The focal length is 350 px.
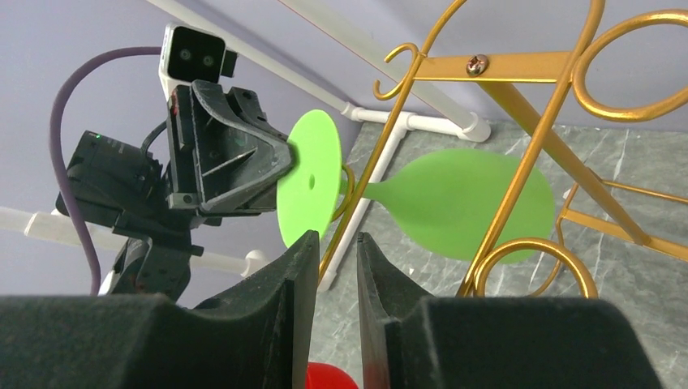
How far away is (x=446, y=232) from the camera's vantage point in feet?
0.689

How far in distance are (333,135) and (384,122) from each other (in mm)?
597

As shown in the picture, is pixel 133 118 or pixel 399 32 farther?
pixel 133 118

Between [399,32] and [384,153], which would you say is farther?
[384,153]

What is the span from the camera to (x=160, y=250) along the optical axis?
1.026ft

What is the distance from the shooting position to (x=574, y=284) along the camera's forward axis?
0.386 m

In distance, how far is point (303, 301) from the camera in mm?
103

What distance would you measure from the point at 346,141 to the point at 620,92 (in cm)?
58.4

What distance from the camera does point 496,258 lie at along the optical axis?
11.6 cm

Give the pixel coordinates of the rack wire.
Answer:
(518,88)

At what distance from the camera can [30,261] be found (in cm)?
61.1

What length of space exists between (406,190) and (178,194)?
15.4 centimetres

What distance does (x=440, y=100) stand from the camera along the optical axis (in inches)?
18.74

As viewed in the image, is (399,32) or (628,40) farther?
(399,32)

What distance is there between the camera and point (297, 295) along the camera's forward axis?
0.299ft

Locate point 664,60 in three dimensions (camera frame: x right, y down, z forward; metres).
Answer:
(0.266, -0.112, 0.294)

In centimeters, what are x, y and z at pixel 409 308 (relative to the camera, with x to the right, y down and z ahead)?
(1.2, 2.3, 7.1)

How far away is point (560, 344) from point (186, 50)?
316 millimetres
